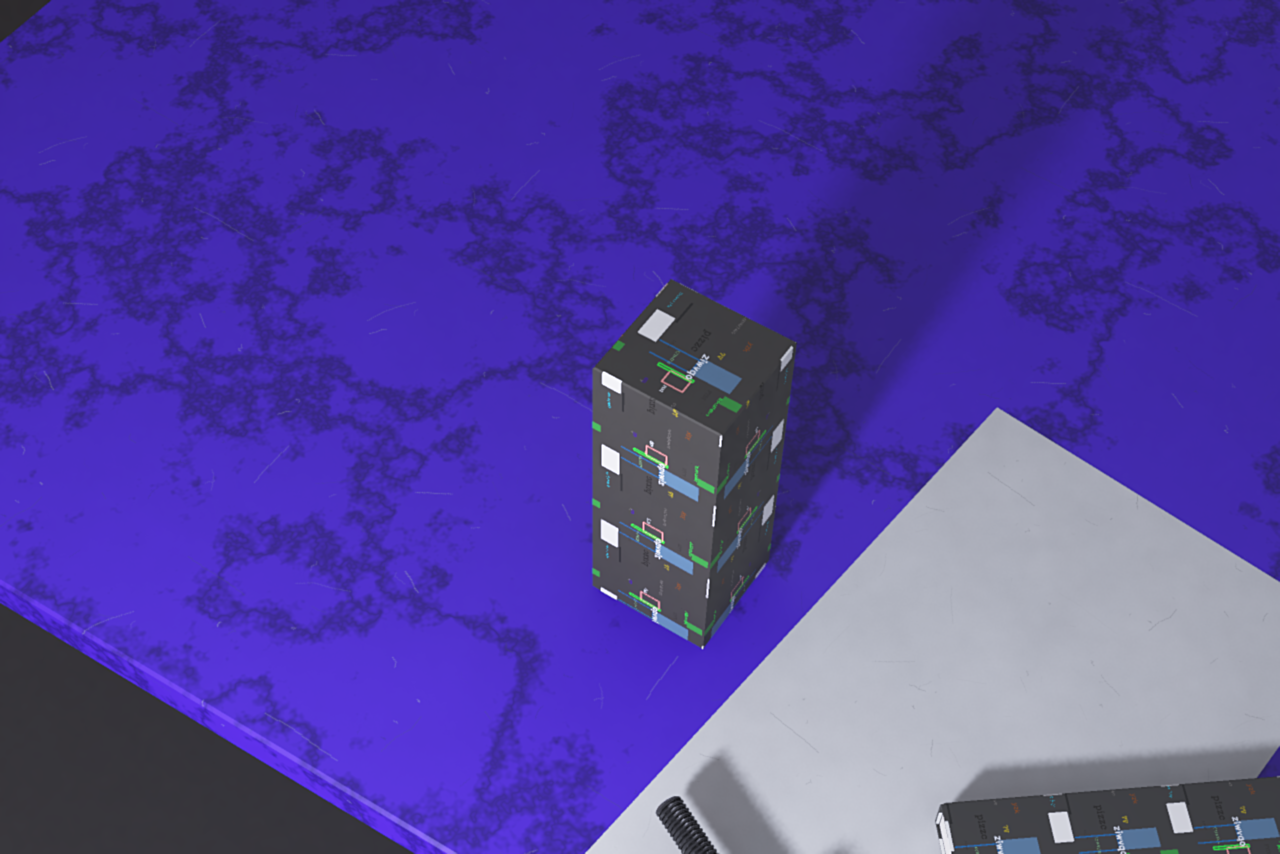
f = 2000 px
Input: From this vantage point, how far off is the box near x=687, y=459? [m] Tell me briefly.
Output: 0.974 m.
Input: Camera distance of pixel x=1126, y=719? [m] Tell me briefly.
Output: It's 1.079 m away.
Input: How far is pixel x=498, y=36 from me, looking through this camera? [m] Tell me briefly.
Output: 1.394 m or so.
